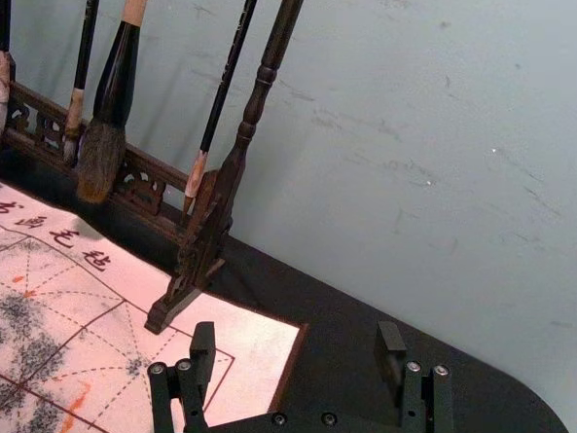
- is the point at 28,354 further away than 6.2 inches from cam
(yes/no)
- Yes
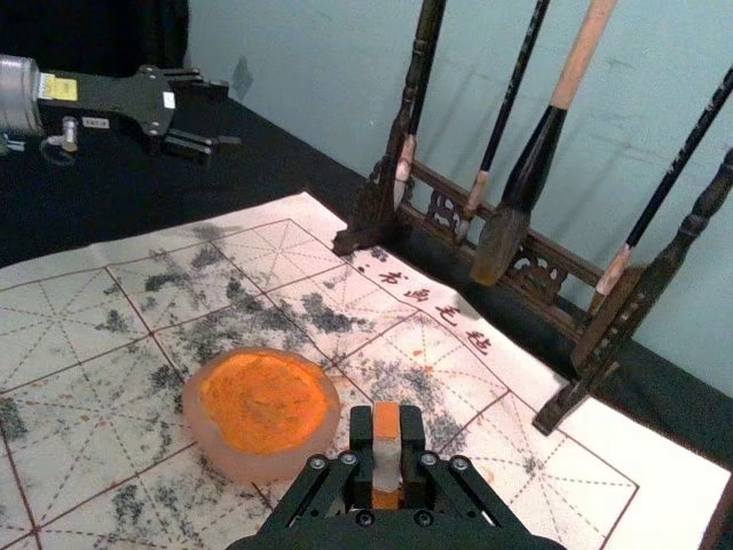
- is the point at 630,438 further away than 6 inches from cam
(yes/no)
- Yes
